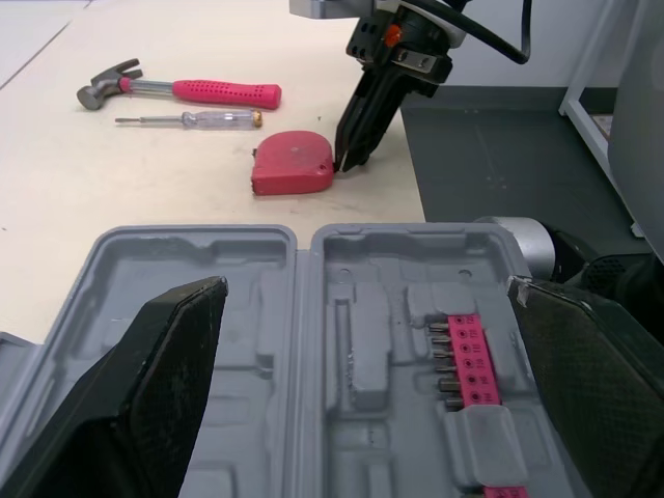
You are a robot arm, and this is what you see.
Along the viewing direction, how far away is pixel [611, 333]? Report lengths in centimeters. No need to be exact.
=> Roughly 7 cm.
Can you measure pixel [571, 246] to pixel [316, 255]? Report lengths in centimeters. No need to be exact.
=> roughly 21 cm
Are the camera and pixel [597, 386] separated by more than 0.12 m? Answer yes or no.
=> no
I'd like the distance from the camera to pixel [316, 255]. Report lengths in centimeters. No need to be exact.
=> About 23 cm from the camera.
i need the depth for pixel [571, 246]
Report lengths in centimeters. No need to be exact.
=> Maybe 31 cm.
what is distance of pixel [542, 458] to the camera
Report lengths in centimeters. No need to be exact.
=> About 18 cm.
